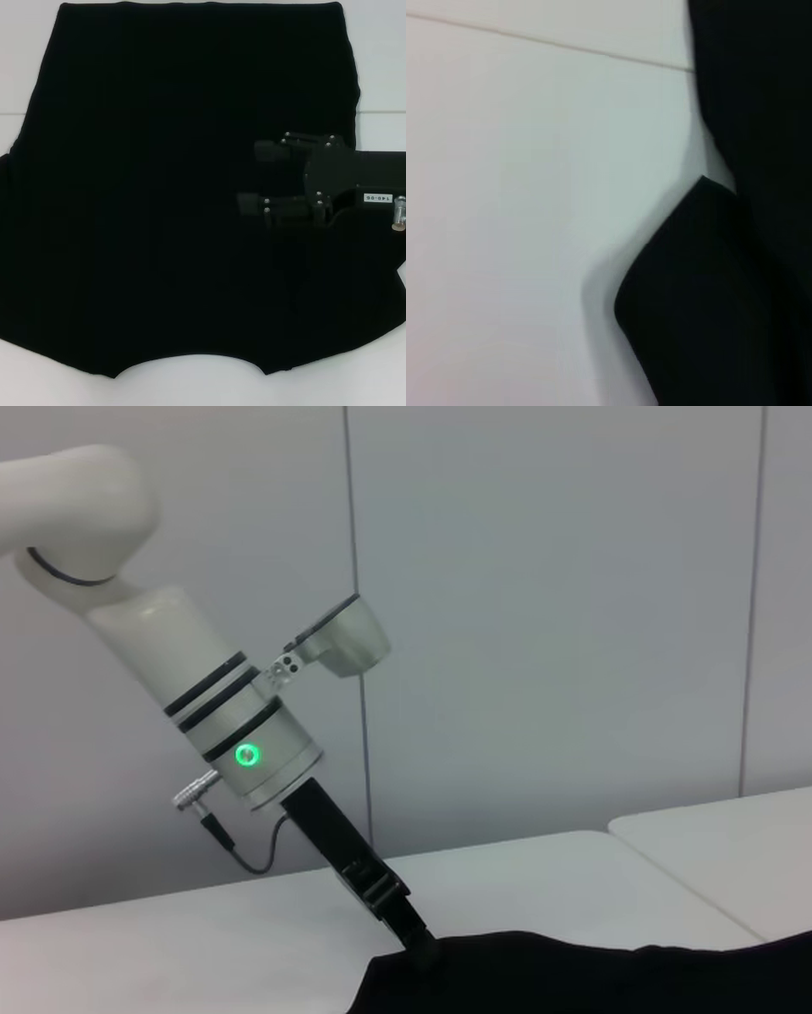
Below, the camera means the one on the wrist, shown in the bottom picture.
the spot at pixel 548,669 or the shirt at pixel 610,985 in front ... the shirt at pixel 610,985
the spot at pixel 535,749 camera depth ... 0.852 m
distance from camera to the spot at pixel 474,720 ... 0.832 m
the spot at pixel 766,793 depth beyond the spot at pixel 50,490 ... 0.474 m
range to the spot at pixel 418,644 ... 0.801 m
